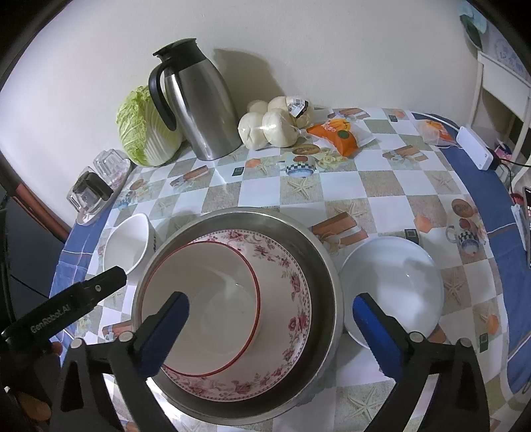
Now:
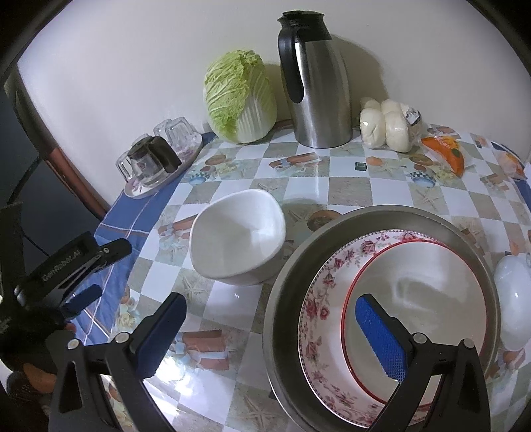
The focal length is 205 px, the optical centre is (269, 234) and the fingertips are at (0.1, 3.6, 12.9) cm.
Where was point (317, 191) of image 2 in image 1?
[197, 202]
